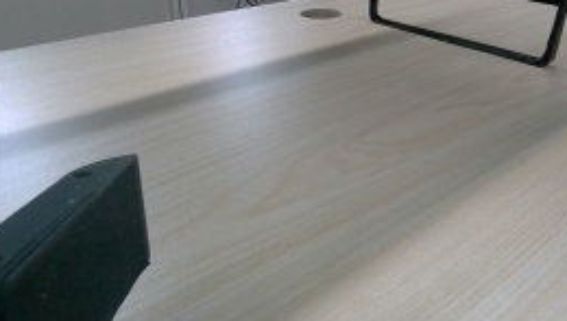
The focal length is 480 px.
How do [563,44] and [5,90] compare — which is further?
[563,44]

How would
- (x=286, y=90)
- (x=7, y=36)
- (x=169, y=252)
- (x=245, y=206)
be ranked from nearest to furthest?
1. (x=169, y=252)
2. (x=245, y=206)
3. (x=286, y=90)
4. (x=7, y=36)

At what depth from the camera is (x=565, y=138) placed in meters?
0.269

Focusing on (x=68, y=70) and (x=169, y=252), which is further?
(x=68, y=70)

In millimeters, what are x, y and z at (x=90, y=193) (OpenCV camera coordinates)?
(-27, 5, 71)

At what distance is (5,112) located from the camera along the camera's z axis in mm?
333

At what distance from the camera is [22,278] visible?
0.187ft

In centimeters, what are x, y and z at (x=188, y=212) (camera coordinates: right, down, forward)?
(-4.3, 2.4, 22.5)

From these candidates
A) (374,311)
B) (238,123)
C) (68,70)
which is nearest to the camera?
(374,311)

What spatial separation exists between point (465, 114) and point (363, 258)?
0.511 feet

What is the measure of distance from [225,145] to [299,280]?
11.7 centimetres

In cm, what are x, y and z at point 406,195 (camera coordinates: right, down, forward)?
(6.1, 1.7, 22.8)

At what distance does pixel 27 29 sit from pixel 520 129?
5.056 feet

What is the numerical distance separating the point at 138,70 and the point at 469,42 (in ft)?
0.967

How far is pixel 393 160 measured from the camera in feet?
0.842

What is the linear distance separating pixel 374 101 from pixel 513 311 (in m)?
0.187

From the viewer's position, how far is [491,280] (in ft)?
0.582

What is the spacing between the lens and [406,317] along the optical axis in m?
0.166

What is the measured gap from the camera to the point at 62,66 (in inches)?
16.05

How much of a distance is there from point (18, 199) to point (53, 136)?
0.218ft

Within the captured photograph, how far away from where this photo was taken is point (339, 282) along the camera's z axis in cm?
18.2

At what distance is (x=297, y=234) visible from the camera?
0.207 metres

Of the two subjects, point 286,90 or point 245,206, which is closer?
point 245,206
